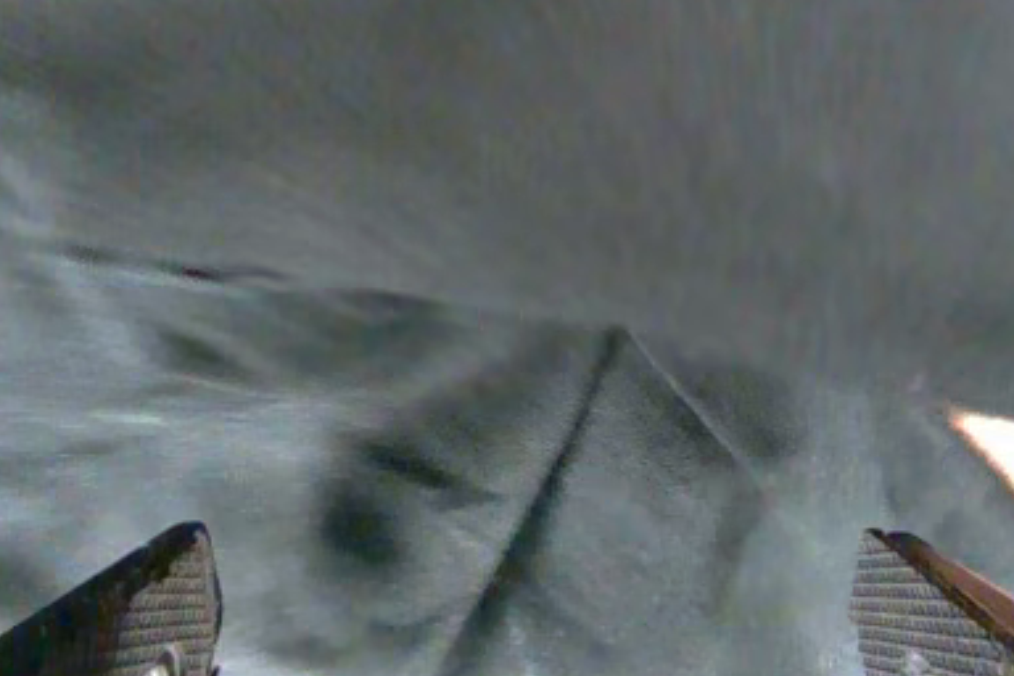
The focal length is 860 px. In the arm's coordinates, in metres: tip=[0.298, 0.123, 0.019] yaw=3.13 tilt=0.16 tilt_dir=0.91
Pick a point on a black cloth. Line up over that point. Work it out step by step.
Black cloth: at (418, 175)
Where the gripper would land: (577, 371)
Offset right in the picture ≈ -0.020 m
Offset up in the picture ≈ 0.031 m
Picture right, in the arm's axes = (cos(yaw), sin(yaw)) = (cos(3.13), sin(3.13)) = (-1.000, 0.012)
Picture up, in the arm's axes = (-sin(yaw), cos(yaw)) = (-0.012, -1.000)
Move = offset right · picture right + offset up · picture up = -0.020 · (-1.000, 0.012) + 0.031 · (-0.012, -1.000) = (0.020, -0.031) m
Target = tip + move = (0.298, 0.123) + (0.020, -0.031) = (0.318, 0.092) m
Distance to move = √(0.020² + (-0.031)²) = 0.037 m
Already lined up (within 0.02 m)? 0.037 ≥ 0.02, so no
